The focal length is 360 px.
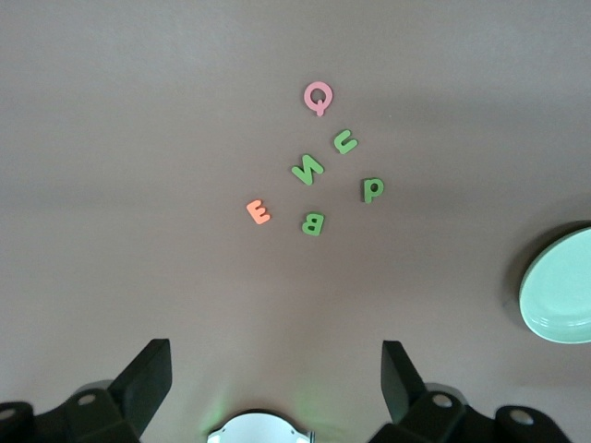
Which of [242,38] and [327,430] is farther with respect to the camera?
[327,430]

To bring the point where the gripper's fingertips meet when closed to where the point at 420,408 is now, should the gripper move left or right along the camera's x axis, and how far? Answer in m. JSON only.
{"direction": "right", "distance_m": 0.046}

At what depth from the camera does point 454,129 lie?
44.3 centimetres

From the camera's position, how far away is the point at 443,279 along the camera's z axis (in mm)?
530

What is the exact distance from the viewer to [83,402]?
0.336 ft

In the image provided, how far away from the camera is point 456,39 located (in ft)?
1.32

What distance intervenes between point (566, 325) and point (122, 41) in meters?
0.73

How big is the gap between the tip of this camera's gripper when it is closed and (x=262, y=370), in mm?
481

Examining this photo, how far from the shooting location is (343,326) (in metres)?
0.57

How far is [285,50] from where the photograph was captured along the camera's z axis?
40.8 centimetres

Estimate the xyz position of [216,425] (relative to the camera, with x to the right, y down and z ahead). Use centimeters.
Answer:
(-15.3, 37.3, 66.3)

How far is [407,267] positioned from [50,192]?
0.51m

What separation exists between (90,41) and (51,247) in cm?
29.3

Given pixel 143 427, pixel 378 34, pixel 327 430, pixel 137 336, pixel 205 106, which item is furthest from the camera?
pixel 327 430

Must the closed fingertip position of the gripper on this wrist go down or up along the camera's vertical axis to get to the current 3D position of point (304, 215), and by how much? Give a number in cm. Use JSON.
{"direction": "up", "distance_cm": 7.6}

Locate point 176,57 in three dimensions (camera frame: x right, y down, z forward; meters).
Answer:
(-0.141, -0.195, 0.413)

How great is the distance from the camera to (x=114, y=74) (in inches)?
16.53

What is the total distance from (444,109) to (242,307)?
1.299ft

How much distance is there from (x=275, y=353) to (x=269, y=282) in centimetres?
13.7

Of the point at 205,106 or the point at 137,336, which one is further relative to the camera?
the point at 137,336

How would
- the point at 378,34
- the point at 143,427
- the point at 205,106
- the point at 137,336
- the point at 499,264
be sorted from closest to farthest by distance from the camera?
the point at 143,427, the point at 378,34, the point at 205,106, the point at 499,264, the point at 137,336

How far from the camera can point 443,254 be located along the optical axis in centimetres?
51.2

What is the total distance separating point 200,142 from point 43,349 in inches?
17.97

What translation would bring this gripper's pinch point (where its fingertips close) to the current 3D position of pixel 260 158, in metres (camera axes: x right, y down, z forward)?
(-0.038, -0.148, 0.295)

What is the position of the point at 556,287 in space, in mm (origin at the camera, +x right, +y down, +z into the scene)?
(384, 93, 528)

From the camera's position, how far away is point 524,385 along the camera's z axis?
61.5cm

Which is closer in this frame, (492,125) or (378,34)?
(378,34)
